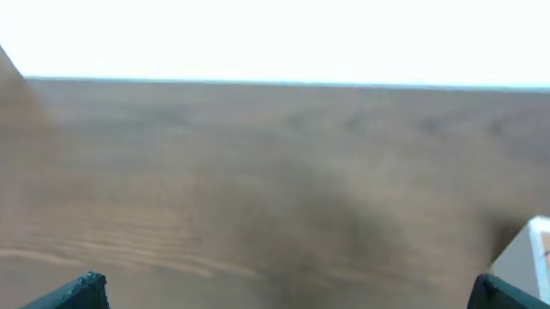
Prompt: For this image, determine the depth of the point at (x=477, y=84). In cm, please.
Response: 60 cm.

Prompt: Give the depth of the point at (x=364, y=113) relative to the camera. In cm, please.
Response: 59 cm.

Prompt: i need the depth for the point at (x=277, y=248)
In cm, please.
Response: 45 cm.

